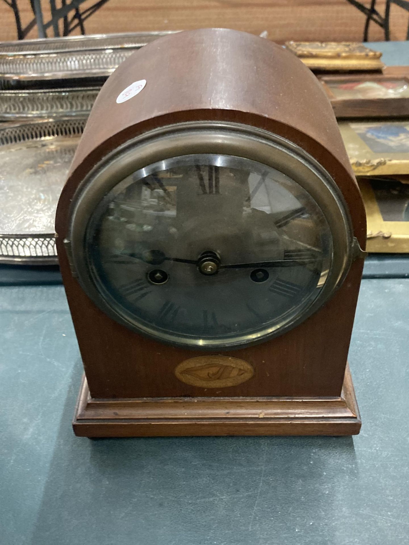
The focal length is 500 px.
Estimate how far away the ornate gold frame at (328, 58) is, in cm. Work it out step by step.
Edge pixels: (292, 52), (382, 54)
True size ~ 14.3 cm
Size in pixels = sqrt((382 - 292)**2 + (54 - 52)**2) = 90 px
Depth = focal length * true size / size in pixels = 500 * 14.3 / 90 = 79.4 cm
